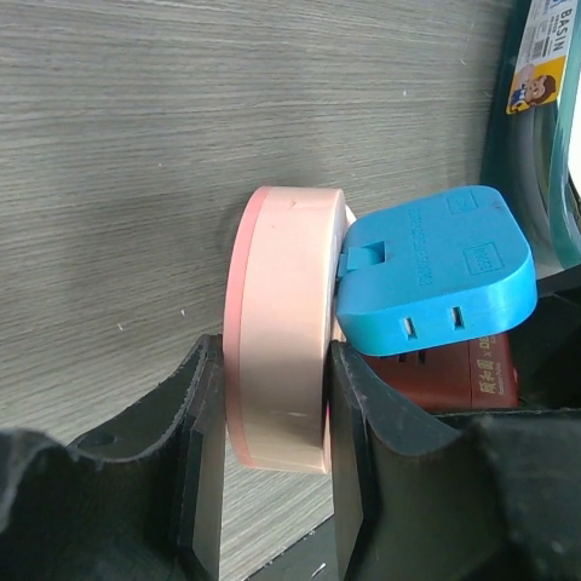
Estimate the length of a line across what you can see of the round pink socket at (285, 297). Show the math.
True span ≈ 8.7 cm
Endpoints: (272, 468), (294, 187)
Span in the image = √((294 − 272)² + (468 − 187)²) = 282 px
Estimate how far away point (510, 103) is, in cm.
42.8
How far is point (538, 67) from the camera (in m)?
0.411
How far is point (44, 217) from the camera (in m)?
0.211
